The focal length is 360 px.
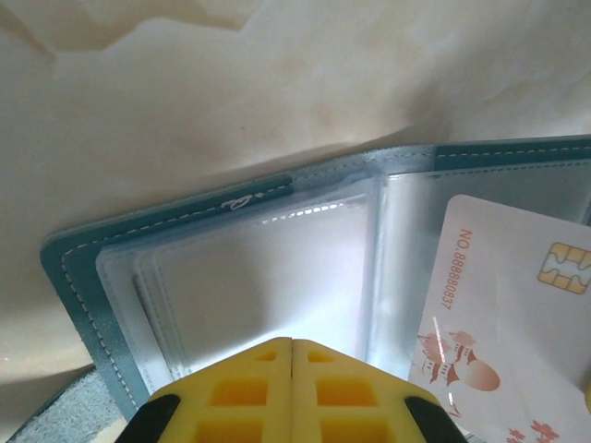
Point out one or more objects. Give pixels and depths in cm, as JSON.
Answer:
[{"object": "white credit card", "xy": [517, 315], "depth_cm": 8.9}]

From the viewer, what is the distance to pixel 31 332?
0.266ft

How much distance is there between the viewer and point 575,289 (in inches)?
3.10

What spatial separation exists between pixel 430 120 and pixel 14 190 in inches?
3.96

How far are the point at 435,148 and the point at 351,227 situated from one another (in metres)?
0.032

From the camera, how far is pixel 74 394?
3.64 inches

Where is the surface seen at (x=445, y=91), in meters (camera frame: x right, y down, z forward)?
(0.043, -0.037, 0.100)

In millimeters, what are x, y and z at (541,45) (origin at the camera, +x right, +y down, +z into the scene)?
(75, -54, 108)

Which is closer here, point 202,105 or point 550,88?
point 202,105

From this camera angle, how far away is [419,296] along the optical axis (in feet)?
0.401

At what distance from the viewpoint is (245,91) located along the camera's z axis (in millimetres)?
77

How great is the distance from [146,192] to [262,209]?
2.7 centimetres

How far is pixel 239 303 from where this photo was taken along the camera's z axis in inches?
3.87

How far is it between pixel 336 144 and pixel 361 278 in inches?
1.69

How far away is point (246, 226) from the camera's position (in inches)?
3.50

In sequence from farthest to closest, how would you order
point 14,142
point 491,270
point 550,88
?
point 550,88, point 491,270, point 14,142

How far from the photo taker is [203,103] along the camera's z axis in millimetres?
74

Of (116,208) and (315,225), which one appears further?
(315,225)
